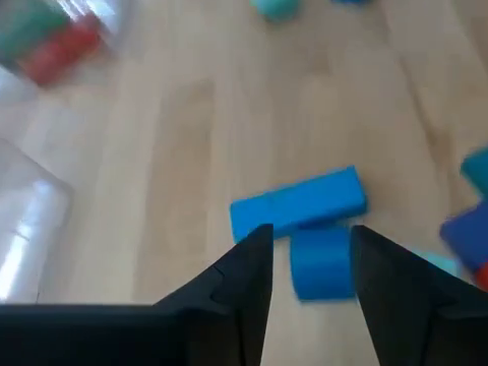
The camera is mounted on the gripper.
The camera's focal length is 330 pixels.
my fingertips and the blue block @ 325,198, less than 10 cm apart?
Yep
